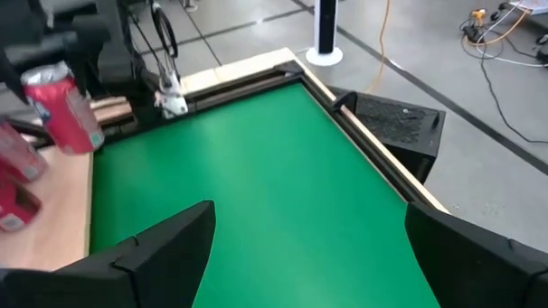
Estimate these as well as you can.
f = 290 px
Input: Forward distance along the tool axis, fingertips to the canned beverage at (57, 100)? [centimetres]
Output: 30.2
Input: Looking down from my wrist, is the canned beverage at (57, 100) off to my left? Reply YES or NO.
Output: YES
